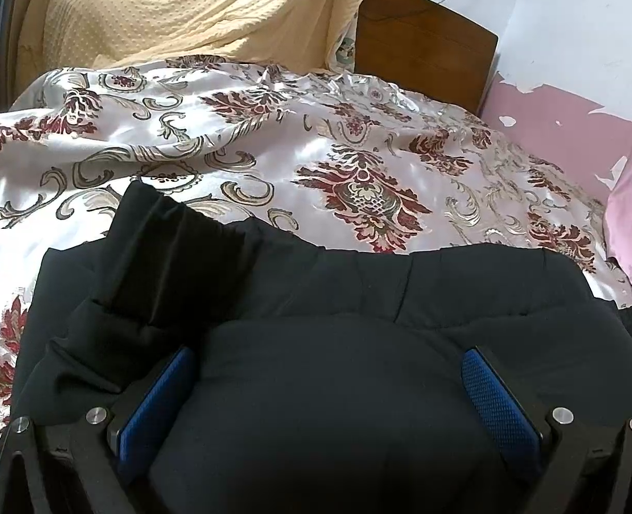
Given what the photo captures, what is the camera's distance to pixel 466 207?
38.7 cm

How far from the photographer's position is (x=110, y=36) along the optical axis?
572mm

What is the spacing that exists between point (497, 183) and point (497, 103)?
3.604ft

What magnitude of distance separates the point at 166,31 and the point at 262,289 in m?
0.895

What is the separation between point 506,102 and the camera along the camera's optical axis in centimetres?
119.5

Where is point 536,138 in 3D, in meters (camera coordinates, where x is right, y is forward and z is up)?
(0.908, 1.018, 0.495)

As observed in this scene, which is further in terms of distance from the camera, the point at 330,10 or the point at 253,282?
the point at 330,10

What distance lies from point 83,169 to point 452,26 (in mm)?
1574

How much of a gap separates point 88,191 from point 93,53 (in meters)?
0.774

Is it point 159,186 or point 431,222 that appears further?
point 431,222

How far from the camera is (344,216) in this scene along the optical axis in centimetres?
29.3

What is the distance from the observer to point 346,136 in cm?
44.1

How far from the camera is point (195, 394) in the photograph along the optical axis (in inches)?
3.95

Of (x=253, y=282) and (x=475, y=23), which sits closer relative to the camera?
(x=253, y=282)

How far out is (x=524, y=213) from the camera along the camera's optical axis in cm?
48.1

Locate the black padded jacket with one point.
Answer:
(335, 389)

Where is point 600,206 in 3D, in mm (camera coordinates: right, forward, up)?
(761, 589, 136)

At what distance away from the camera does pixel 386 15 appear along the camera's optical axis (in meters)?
1.062
